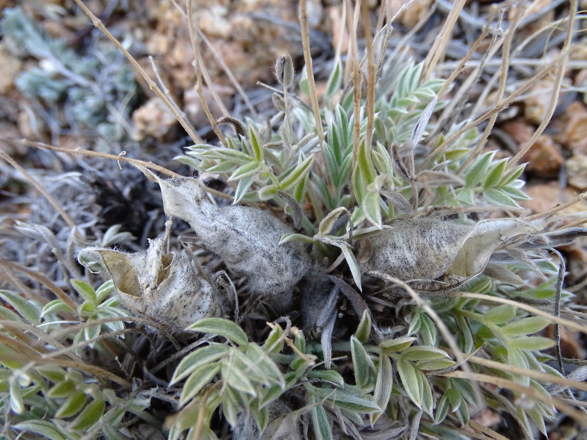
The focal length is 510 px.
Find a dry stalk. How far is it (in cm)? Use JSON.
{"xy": [116, 158], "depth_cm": 6.4}
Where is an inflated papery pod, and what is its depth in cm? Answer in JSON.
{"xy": [440, 251], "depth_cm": 5.9}
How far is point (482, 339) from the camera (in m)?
0.066
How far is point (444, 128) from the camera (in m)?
0.084
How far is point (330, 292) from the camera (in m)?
0.070
